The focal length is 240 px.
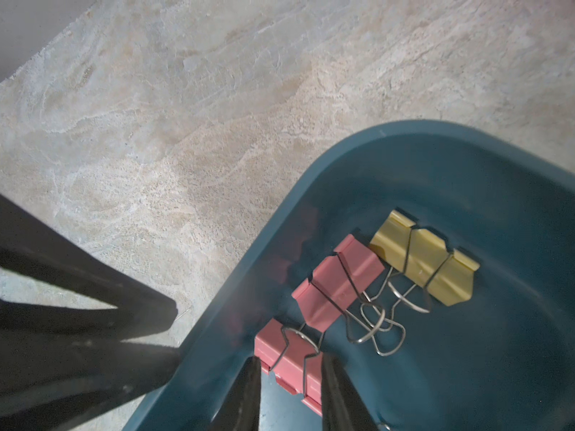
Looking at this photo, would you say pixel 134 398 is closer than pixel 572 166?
Yes

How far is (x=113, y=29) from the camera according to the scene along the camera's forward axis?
26.3 centimetres

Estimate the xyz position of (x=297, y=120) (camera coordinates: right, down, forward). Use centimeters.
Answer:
(0.7, -6.5, 18.2)

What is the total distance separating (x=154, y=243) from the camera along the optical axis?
0.633ft

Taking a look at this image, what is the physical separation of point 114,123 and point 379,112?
0.234 m

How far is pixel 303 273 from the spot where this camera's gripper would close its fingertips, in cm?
5.8

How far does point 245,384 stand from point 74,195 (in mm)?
249

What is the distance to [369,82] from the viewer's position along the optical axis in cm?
17.2

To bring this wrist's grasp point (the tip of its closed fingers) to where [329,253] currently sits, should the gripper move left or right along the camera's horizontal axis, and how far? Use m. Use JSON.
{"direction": "right", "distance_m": 0.024}

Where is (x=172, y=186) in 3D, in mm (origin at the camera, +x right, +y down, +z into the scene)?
(-94, -21, 200)

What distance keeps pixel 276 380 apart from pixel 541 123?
0.673ft

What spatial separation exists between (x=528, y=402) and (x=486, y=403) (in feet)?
0.058

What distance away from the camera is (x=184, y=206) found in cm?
19.3

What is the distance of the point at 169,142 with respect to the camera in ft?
0.693

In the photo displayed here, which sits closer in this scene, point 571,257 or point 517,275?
point 571,257

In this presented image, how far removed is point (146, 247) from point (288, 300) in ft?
0.410

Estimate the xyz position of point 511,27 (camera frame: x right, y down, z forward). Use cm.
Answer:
(13.9, -10.8, 15.4)

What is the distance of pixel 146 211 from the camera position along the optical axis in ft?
0.663

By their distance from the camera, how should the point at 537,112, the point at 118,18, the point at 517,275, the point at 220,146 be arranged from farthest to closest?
the point at 118,18 > the point at 220,146 > the point at 537,112 > the point at 517,275

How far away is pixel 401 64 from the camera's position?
0.169 metres

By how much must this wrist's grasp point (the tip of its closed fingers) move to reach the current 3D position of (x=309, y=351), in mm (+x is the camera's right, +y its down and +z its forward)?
(11, 18, 43)

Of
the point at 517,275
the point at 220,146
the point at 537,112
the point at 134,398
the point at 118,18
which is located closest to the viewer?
the point at 134,398

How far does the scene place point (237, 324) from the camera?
4.65 inches

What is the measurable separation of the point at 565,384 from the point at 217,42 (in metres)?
0.309

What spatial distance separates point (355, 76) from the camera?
0.176 m

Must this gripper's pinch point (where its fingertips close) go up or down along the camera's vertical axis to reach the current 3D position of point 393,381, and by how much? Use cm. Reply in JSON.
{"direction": "down", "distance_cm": 3.0}

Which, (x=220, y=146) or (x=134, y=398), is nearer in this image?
(x=134, y=398)
